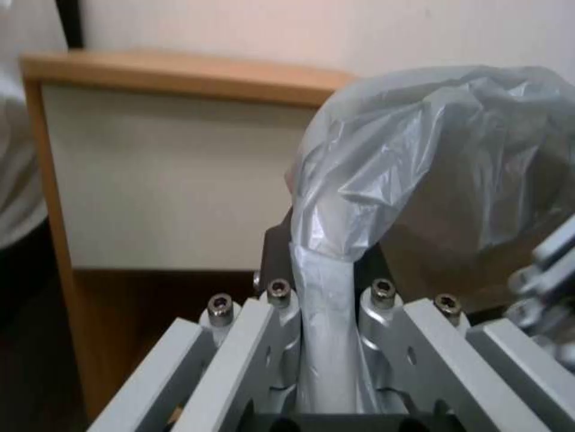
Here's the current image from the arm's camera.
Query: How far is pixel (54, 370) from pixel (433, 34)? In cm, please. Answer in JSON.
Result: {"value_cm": 86.0}
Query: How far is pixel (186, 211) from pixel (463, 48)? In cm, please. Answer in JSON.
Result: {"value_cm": 63.1}
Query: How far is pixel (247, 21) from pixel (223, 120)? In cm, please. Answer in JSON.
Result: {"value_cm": 33.7}
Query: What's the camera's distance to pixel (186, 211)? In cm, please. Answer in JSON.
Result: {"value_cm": 30.7}
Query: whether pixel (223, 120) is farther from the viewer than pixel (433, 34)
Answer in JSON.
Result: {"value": false}
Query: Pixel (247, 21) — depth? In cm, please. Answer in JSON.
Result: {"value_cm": 54.9}
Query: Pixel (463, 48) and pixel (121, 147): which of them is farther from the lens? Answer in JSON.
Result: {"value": "pixel (463, 48)"}
